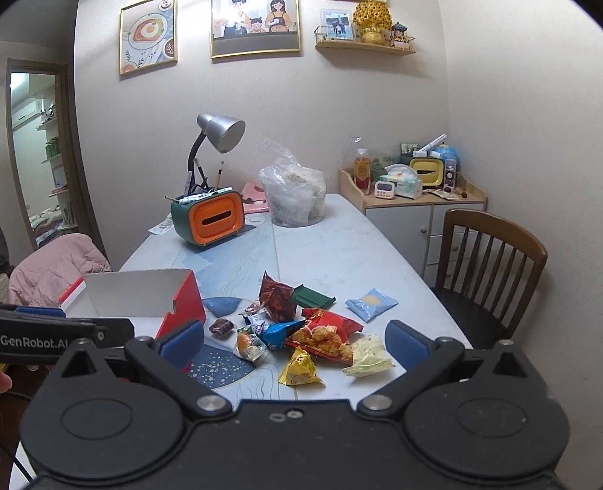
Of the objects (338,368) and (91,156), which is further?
(91,156)

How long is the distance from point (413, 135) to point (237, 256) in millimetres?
1013

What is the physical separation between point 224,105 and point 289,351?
1.045 m

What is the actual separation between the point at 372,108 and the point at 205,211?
0.875 meters

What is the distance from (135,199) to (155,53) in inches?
27.43

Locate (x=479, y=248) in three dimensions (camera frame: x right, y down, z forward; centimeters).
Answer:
(70.8, -3.2, 91.9)

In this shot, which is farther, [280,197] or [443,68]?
[443,68]

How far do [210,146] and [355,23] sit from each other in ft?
2.774

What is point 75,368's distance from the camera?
0.207 feet

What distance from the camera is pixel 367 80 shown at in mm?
1041

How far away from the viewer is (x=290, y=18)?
87.6 cm

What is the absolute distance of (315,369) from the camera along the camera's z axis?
1.265ft

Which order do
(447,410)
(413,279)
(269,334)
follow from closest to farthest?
(447,410) → (269,334) → (413,279)

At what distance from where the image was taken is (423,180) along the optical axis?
1.103m

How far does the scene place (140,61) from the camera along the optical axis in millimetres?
866

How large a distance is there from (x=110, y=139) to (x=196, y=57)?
0.548 m

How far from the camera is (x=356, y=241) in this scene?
0.767 m

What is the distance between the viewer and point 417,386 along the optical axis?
0.061m

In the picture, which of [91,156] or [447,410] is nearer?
[447,410]

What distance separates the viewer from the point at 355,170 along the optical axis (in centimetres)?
103.8

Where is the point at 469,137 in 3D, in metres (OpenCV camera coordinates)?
(0.797, -0.548, 1.025)

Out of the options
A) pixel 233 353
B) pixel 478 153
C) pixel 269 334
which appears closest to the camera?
pixel 269 334

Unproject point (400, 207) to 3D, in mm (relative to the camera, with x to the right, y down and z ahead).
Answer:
(381, -181, 972)
